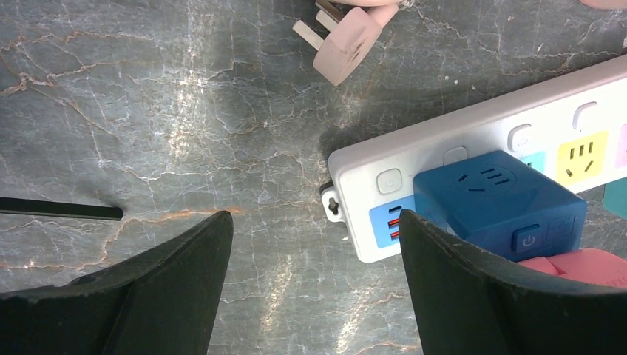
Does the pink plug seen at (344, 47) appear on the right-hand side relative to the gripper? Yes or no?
yes
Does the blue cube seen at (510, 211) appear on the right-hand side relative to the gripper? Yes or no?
yes
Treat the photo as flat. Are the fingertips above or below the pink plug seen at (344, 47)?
below
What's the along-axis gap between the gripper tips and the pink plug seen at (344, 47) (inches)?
2.3 in
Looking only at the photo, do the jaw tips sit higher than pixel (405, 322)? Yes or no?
yes
